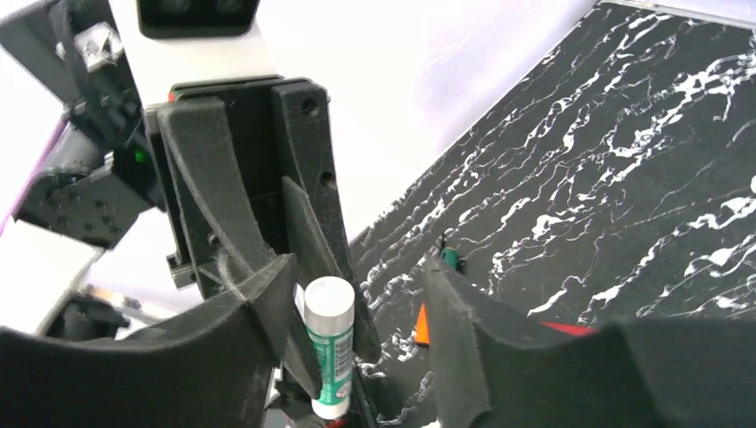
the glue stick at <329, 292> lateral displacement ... 11 mm to the left.
